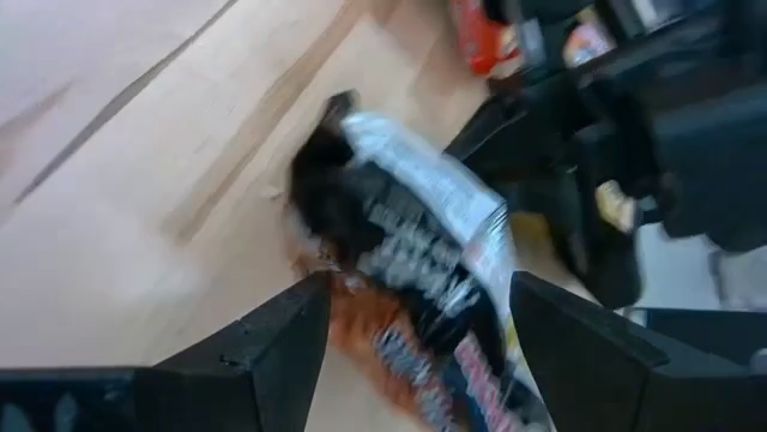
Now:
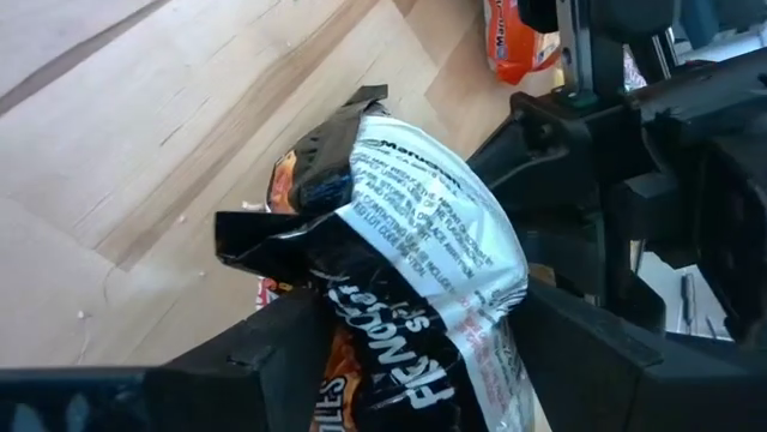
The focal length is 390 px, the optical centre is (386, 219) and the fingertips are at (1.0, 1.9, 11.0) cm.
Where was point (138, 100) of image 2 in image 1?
[176, 119]
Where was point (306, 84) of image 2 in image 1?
[305, 93]
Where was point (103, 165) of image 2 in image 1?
[155, 172]
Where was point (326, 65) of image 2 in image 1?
[320, 76]
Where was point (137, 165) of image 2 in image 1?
[179, 170]
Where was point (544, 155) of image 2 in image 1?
[511, 118]
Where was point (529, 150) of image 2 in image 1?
[502, 119]
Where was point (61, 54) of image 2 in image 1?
[120, 93]
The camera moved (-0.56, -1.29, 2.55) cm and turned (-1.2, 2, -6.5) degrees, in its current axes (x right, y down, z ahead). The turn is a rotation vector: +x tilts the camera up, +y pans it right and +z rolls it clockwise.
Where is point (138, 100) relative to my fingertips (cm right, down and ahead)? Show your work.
Same point in image 1: (176, 119)
Lens distortion: small
With the camera's turn undone = (176, 119) rotated by (1.2, -2, 6.5) degrees = (170, 84)
Disparity in x = 170 - 138 = 32 px
Pixels from centre = 170 - 386 = -216 px
Depth = (focal length · move right - pixels from centre · move ahead) / disparity = (390 · (-0.56) - (-216) · 2.55) / 32 = (-218.4 - (-550.8)) / 32 = 332.4 / 32 = 10.4 cm
Right of the camera = (x - centre x) · depth / focal length = (138 - 386) · 10.4 / 390 = -6.6 cm
Down from the camera = (y - centre y) · depth / focal length = (100 - 219) · 10.4 / 390 = -3.2 cm
From the fingertips = (right, down, depth) - fingertips = (-6.6, -3.2, 10.4) - (1.0, 1.9, 11.0) = (-7.6, -5.1, -0.6) cm
Would the fingertips close on that exact spot? no
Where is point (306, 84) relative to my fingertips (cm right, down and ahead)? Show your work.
Same point in image 1: (305, 93)
Lens distortion: small
With the camera's turn undone = (305, 93) rotated by (1.2, -2, 6.5) degrees = (306, 74)
Disparity in y = 74 - 84 = -10 px
Pixels from centre = 74 - 219 = -145 px
Depth = (focal length · move down - pixels from centre · move ahead) / disparity = (390 · (-1.29) - (-145) · 2.55) / (-10) = (-503.1 - (-369.75)) / (-10) = -133.35 / (-10) = 13.3 cm
Right of the camera = (x - centre x) · depth / focal length = (306 - 386) · 13.3 / 390 = -2.7 cm
Down from the camera = (y - centre y) · depth / focal length = (84 - 219) · 13.3 / 390 = -4.6 cm
From the fingertips = (right, down, depth) - fingertips = (-2.7, -4.6, 13.3) - (1.0, 1.9, 11.0) = (-3.7, -6.5, 2.3) cm
Would the fingertips close on that exact spot? no
